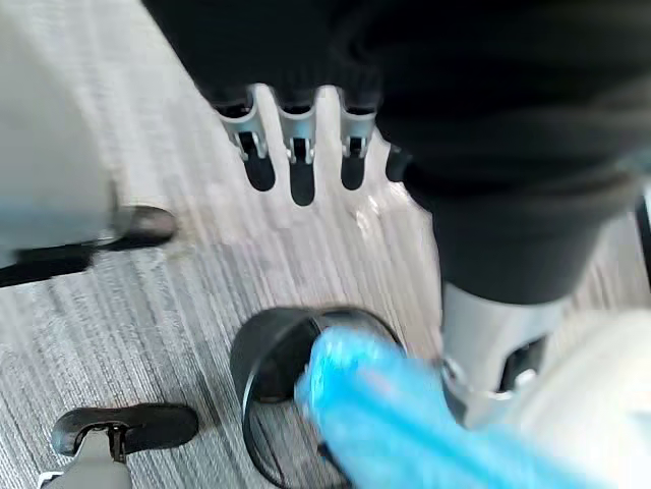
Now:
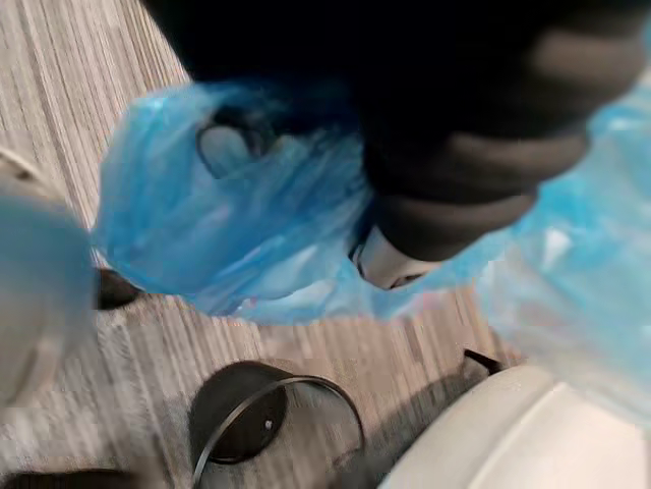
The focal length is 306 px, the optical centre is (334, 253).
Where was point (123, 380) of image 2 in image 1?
[166, 320]
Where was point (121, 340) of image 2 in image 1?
[162, 281]
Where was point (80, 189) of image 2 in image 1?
[112, 130]
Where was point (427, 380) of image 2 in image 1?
hidden
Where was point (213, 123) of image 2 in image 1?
moved
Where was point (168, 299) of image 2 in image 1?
[204, 242]
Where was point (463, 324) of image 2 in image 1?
hidden
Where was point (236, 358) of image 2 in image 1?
[272, 303]
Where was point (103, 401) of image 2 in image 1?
[148, 340]
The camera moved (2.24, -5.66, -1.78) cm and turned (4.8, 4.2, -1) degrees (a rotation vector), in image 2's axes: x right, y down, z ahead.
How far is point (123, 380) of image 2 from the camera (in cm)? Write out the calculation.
Match in image 1: (166, 320)
Lens distortion: small
Corrected for the turn = (166, 320) rotated by (-4.8, -4.2, 1) degrees = (130, 348)
Parallax in y = 348 - 380 = -32 px
Pixels from centre = 348 - 253 = 95 px
Depth = (focal length * move down - pixels from centre * move ahead) / parallax = (306 * (-5.66) - 95 * (-1.78)) / (-32) = (-1731.96 - (-169.1)) / (-32) = -1562.86 / (-32) = 48.8 cm
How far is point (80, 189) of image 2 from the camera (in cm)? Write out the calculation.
Match in image 1: (112, 130)
Lens distortion: small
Corrected for the turn = (112, 130) rotated by (-4.8, -4.2, 1) degrees = (86, 149)
Parallax in y = 149 - 189 = -40 px
Pixels from centre = 149 - 253 = -104 px
Depth = (focal length * move down - pixels from centre * move ahead) / parallax = (306 * (-5.66) - (-104) * (-1.78)) / (-40) = (-1731.96 - 185.12) / (-40) = -1917.08 / (-40) = 47.9 cm
